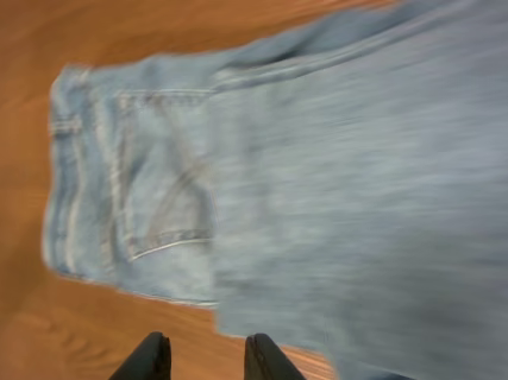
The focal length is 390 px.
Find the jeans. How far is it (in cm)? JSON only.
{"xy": [321, 178], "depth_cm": 27.0}
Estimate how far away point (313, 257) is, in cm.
27.4
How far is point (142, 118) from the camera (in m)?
0.369
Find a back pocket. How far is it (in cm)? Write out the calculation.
Pixel: (165, 173)
Endpoints: (161, 92), (169, 246)
Span in the image = sqrt((169 - 161)^2 + (246 - 92)^2) = 154 px
Real span ≈ 14.1 cm
Depth = focal length * real span / span in the image = 390 * 14.1 / 154 = 35.7 cm
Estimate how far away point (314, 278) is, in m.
0.274
